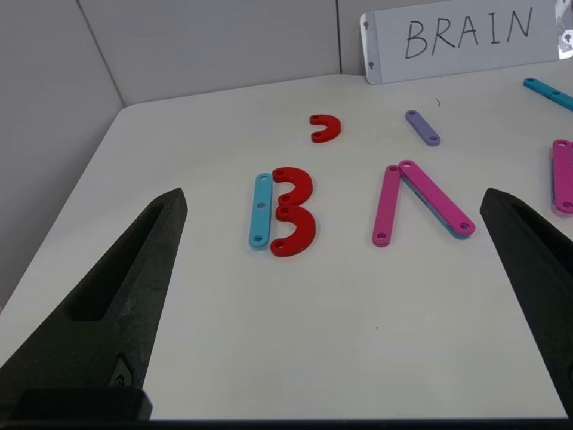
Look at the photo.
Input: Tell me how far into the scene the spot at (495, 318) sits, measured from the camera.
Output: about 298 millimetres
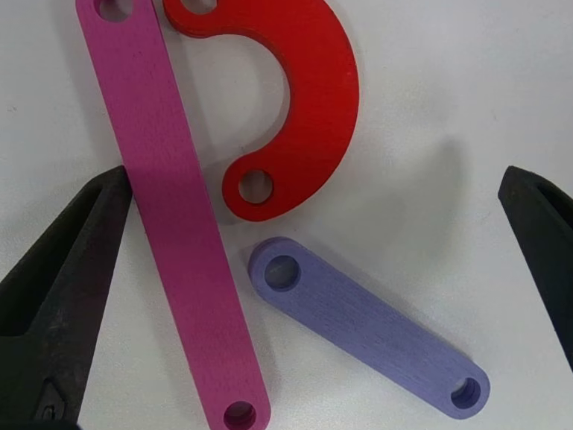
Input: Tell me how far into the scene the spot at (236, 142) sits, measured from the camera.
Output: about 130 millimetres
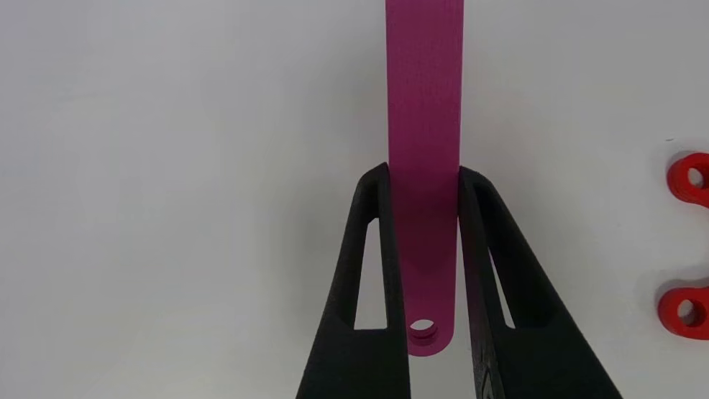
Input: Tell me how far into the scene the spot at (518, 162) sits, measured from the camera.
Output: about 182 millimetres
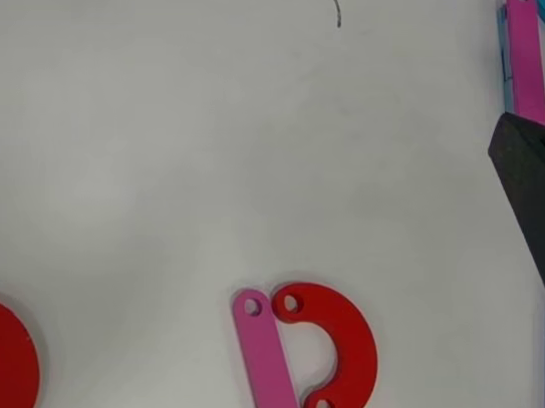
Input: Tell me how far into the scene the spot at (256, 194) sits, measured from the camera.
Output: about 339 millimetres
